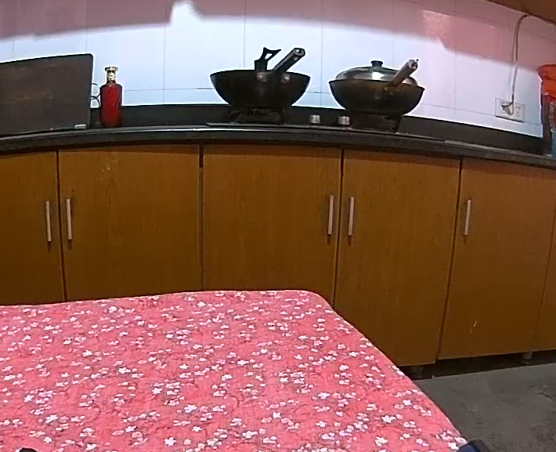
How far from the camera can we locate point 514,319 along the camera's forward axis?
1528 millimetres

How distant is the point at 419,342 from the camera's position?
1.475m

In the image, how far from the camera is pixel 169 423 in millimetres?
392

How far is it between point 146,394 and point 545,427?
4.214ft

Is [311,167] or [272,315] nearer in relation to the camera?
[272,315]

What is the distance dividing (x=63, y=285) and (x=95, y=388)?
887 mm

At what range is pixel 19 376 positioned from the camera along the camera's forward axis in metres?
0.452

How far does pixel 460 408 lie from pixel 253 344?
40.92 inches

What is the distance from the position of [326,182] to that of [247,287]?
0.365 meters

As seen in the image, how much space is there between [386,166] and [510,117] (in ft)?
3.507

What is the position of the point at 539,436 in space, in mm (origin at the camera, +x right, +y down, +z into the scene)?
(774, 572, 1152)

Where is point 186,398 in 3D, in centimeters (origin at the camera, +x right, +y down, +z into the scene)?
(-8.8, 16.5, 43.8)

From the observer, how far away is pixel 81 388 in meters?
0.439

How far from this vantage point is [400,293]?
1426 mm

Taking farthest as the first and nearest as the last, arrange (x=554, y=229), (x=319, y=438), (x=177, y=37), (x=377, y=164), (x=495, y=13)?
(x=495, y=13) > (x=177, y=37) > (x=554, y=229) > (x=377, y=164) > (x=319, y=438)

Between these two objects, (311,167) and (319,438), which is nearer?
(319,438)

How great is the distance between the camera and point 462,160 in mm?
1388

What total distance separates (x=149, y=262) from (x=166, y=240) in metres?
0.073

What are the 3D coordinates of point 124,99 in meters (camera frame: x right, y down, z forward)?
(-0.564, -0.494, 1.720)

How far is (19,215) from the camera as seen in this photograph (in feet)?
3.870

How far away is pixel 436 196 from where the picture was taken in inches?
54.84

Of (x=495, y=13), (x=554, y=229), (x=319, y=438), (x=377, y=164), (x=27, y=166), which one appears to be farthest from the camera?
(x=495, y=13)

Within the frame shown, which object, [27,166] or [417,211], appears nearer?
[27,166]
